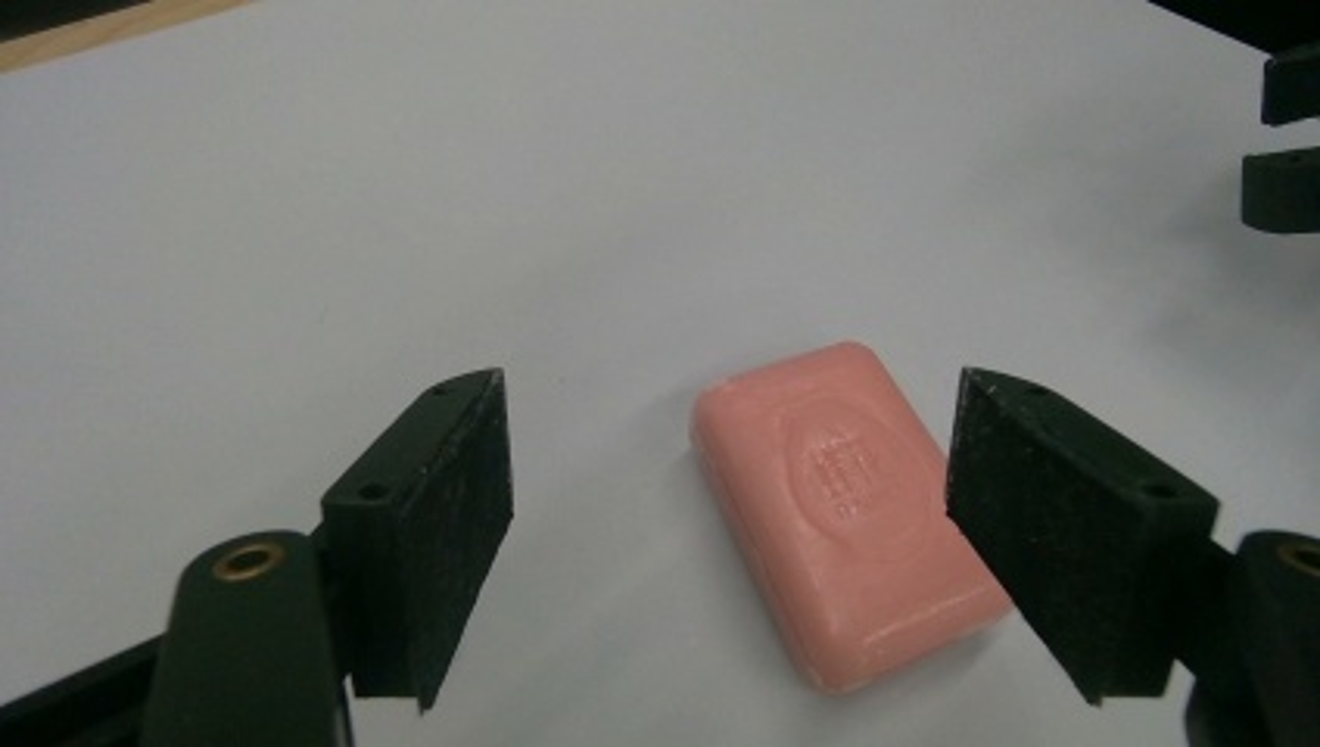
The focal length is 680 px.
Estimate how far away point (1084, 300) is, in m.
0.224
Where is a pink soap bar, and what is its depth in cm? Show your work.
Position in the image: (814, 443)
Endpoints: (776, 364), (914, 657)
Size in the image = sqrt((914 - 776)^2 + (657 - 364)^2) = 324 px
True size: about 7.3 cm
Depth = focal length * true size / size in the image = 680 * 7.3 / 324 = 15.3 cm
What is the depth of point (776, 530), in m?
0.151
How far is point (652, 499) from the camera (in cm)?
18.0
